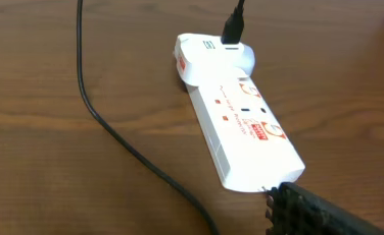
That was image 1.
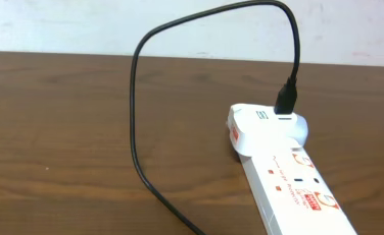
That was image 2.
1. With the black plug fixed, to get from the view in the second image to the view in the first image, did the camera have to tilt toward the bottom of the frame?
Yes
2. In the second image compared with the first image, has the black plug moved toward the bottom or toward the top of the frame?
Toward the bottom
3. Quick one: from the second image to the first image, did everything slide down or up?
Up
